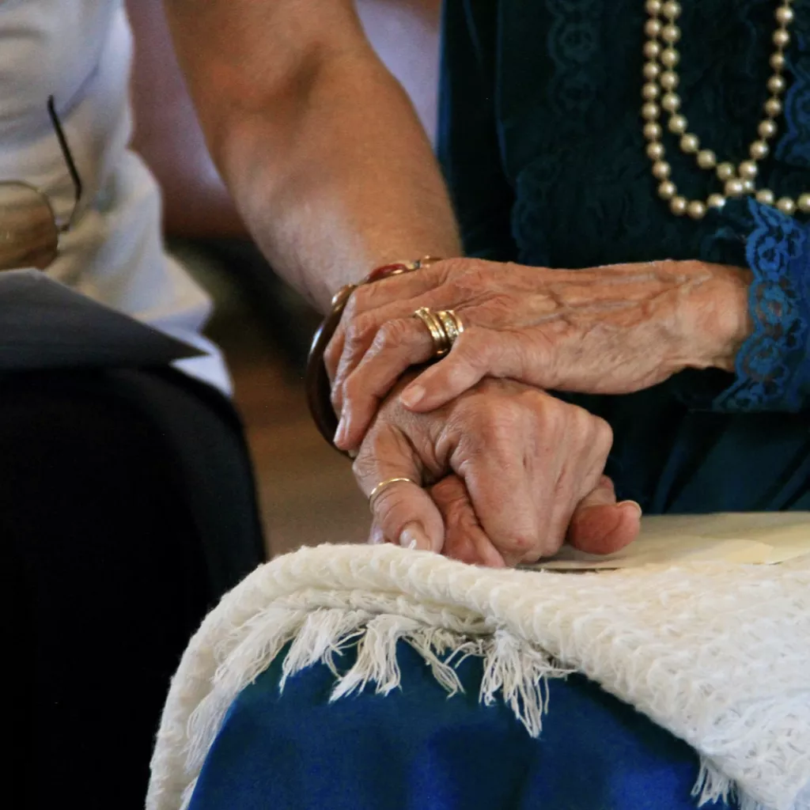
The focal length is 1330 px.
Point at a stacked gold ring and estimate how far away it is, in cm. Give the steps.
Location: (440, 328)
Edge pixels: (425, 306), (452, 347)
Size in pixels = √((452 - 425)² + (347 - 306)²) = 49 px
True size ≈ 2.1 cm
Depth = focal length × true size / size in pixels = 1330 × 2.1 / 49 = 57.0 cm
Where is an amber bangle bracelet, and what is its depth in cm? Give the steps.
Location: (326, 335)
Edge pixels: (309, 411), (387, 264)
Size in pixels = √((387 - 309)² + (411 - 264)²) = 166 px
True size ≈ 7.7 cm
Depth = focal length × true size / size in pixels = 1330 × 7.7 / 166 = 61.7 cm
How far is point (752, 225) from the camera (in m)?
0.568
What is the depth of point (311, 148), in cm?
72.9
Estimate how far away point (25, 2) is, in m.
0.702
